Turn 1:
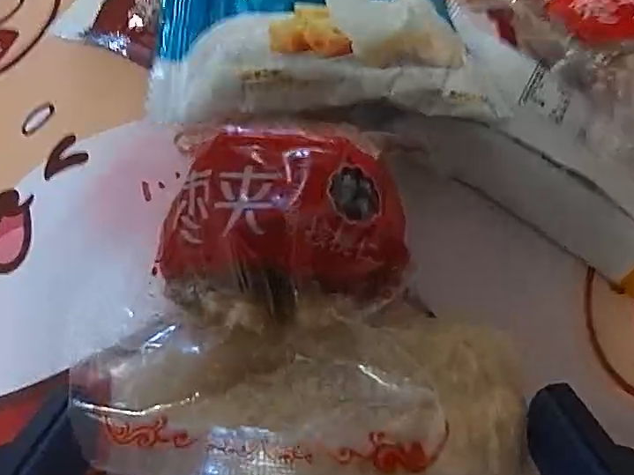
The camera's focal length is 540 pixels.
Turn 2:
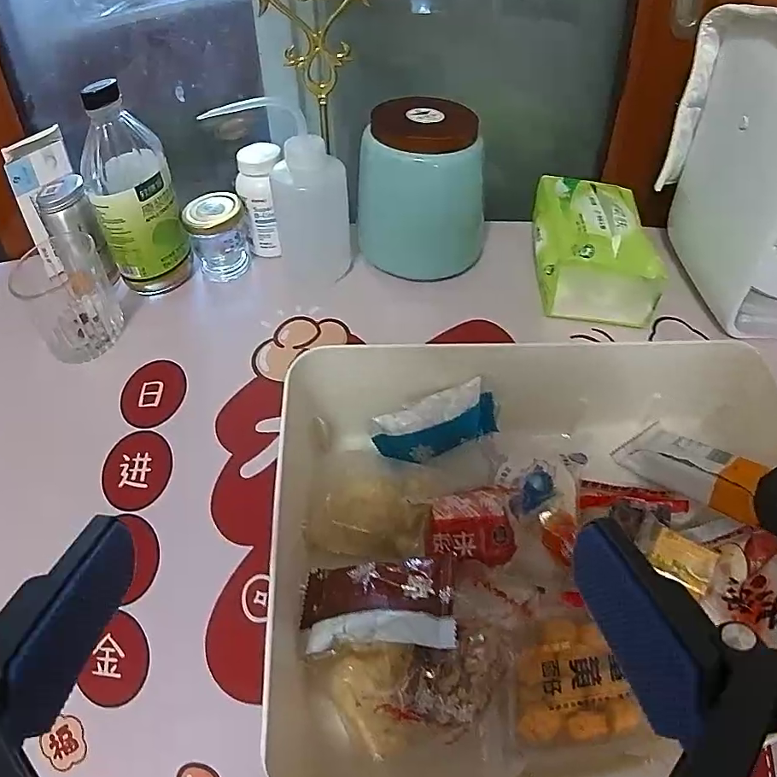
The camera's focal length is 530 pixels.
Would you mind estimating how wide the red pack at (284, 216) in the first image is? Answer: approx. 4.4 cm
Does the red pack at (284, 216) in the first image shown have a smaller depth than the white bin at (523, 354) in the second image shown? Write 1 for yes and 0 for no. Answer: 1
